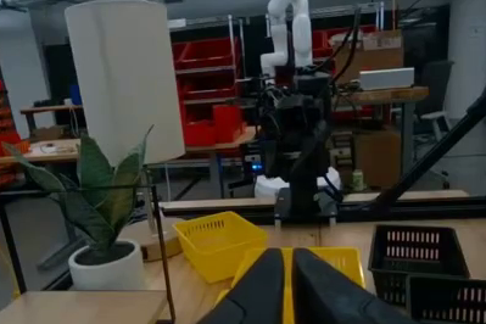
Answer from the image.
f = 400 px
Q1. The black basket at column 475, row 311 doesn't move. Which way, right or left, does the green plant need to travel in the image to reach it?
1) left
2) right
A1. 2) right

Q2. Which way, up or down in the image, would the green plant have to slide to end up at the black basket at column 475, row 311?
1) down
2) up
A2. 1) down

